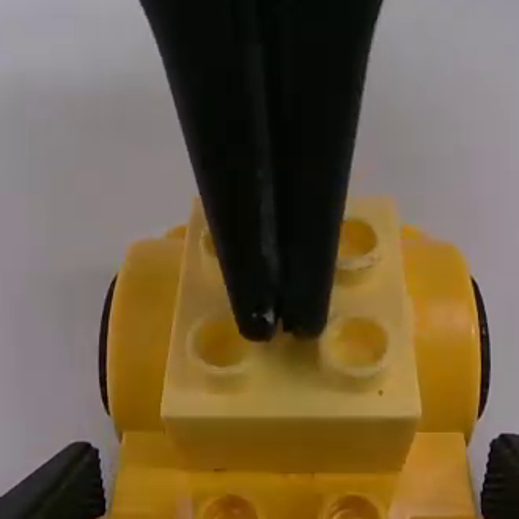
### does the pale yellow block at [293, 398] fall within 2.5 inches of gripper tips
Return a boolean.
true

